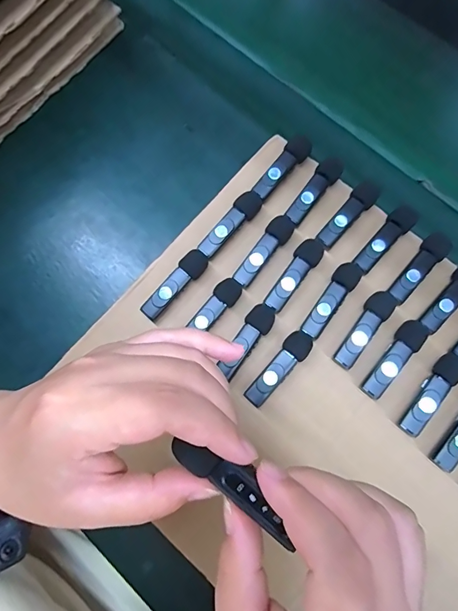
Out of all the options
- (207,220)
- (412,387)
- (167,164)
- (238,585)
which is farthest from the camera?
(167,164)

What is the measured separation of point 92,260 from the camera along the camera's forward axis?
354 millimetres

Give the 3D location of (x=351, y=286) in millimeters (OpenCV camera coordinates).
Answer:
(94, -15, 300)

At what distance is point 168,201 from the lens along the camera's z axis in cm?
36.5

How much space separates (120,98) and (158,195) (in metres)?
0.106

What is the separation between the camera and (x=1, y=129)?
37.2 centimetres

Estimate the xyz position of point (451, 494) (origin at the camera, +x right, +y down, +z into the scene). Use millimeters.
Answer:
(156, 132, 276)

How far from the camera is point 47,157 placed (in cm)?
37.6

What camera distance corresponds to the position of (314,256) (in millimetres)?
304

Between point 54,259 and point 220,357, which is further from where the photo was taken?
point 54,259

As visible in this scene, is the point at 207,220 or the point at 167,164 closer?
the point at 207,220

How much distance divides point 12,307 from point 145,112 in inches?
8.64

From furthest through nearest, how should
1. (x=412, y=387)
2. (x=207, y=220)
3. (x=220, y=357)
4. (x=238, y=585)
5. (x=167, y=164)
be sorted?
(x=167, y=164) → (x=207, y=220) → (x=412, y=387) → (x=220, y=357) → (x=238, y=585)

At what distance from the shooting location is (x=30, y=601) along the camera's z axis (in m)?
0.225

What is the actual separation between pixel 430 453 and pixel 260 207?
224 mm

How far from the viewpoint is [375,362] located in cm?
29.0

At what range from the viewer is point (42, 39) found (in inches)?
13.72

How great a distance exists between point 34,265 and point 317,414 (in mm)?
279

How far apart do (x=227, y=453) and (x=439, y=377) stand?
0.198 m

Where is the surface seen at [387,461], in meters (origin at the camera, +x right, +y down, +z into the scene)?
(0.114, 0.112, 0.282)

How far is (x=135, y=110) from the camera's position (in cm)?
37.7

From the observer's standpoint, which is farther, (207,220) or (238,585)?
(207,220)

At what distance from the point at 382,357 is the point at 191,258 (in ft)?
0.533
